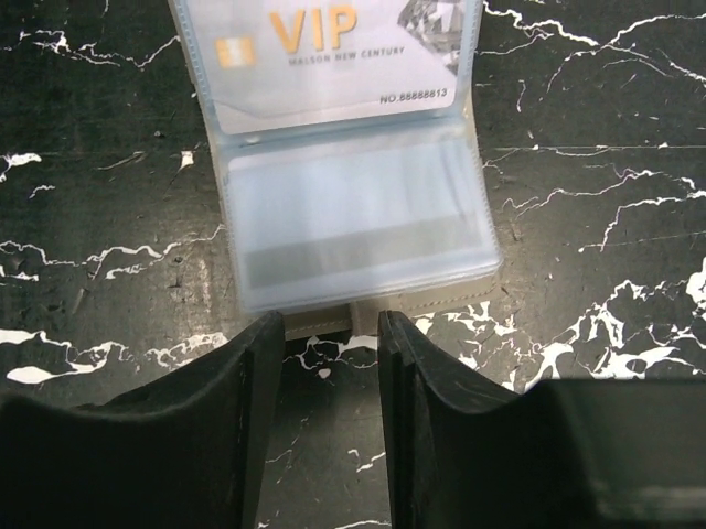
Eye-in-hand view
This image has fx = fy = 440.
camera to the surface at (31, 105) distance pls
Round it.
16 centimeters
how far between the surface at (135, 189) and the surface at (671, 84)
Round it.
23 centimeters
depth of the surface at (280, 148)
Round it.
16 centimeters
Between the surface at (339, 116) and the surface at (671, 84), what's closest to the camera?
the surface at (339, 116)
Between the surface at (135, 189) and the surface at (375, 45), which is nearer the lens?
the surface at (375, 45)
